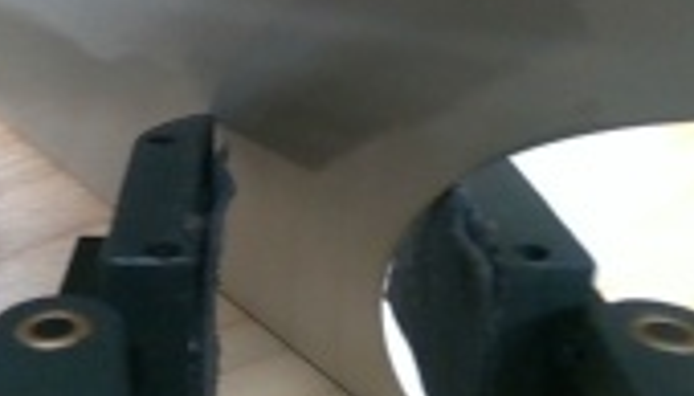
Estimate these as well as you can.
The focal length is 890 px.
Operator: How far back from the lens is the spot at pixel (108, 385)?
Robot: The spot at pixel (108, 385) has a depth from the camera of 0.064 m.
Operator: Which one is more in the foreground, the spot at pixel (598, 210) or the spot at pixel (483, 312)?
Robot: Comparing how far the spot at pixel (598, 210) and the spot at pixel (483, 312) are from the camera, the nearer is the spot at pixel (483, 312).
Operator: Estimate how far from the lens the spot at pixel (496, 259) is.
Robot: By my estimate, the spot at pixel (496, 259) is 0.081 m from the camera.
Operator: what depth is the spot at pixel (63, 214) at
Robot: The distance from the camera to the spot at pixel (63, 214) is 0.153 m.
